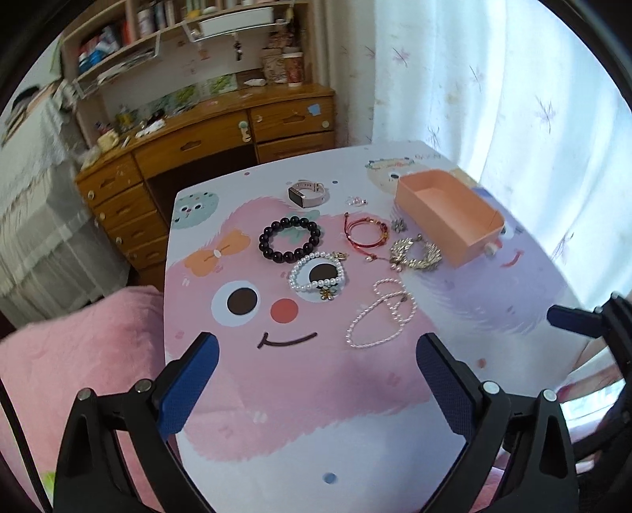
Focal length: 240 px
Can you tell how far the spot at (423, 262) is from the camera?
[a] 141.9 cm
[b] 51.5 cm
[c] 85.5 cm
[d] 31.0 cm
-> d
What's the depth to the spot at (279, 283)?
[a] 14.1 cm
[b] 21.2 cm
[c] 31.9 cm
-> c
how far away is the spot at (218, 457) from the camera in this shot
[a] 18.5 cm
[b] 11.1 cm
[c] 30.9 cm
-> a
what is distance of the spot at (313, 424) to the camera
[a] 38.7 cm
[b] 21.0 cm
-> b
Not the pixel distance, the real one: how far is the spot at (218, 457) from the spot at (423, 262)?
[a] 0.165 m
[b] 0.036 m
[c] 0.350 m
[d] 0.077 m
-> c
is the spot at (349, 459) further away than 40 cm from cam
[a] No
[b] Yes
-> a
